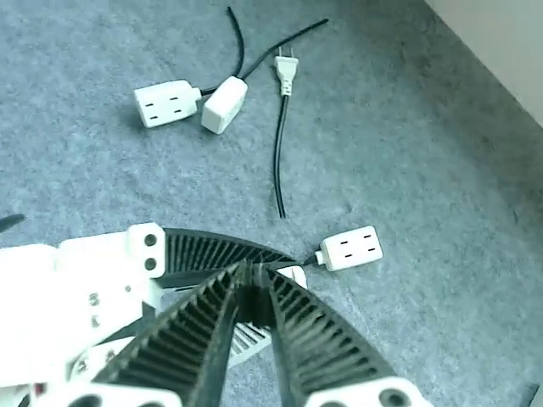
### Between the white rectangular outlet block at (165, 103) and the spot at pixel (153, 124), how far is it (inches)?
0.8 in or so.

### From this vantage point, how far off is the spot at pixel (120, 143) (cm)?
Close to 34.0 cm.

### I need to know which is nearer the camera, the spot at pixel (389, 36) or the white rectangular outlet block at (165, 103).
The white rectangular outlet block at (165, 103) is closer to the camera.

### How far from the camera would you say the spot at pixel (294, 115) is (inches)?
The camera is 14.8 in from the spot at pixel (294, 115).

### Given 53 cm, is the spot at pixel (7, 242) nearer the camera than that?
Yes.

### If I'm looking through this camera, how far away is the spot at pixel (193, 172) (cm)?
It's about 34.5 cm away.

